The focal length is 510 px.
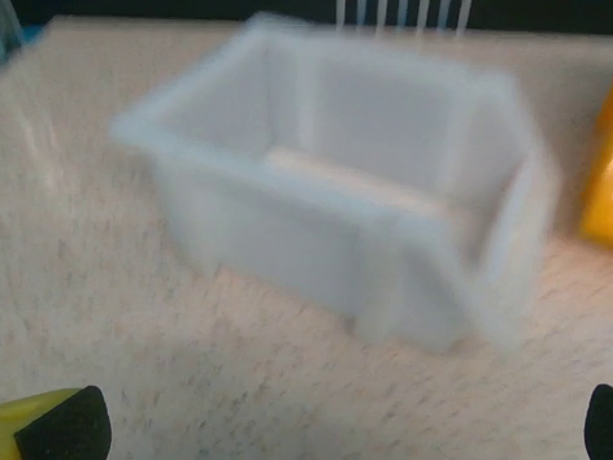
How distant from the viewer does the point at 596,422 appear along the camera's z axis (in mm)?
87

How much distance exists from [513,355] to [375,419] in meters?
0.070

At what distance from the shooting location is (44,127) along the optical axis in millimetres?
353

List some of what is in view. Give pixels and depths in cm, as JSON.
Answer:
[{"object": "white plastic bin", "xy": [342, 200], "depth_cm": 17.8}]

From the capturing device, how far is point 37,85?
39.5 cm

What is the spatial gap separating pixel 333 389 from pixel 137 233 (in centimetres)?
13.9

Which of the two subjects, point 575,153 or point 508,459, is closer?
point 508,459

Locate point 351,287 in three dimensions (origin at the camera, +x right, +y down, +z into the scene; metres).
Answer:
(0.019, 0.025, 0.214)

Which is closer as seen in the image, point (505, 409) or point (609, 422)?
point (609, 422)

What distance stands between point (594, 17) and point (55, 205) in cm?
46.0

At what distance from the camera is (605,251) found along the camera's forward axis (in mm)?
258

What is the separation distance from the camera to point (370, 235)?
175 millimetres

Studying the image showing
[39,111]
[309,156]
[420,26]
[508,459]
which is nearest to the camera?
[508,459]

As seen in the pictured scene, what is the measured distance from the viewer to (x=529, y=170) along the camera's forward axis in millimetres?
240

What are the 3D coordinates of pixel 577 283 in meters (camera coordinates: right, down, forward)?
(0.136, 0.027, 0.245)

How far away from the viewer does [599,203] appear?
9.07 inches

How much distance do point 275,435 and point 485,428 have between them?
83 millimetres

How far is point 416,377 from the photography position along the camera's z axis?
21.2cm
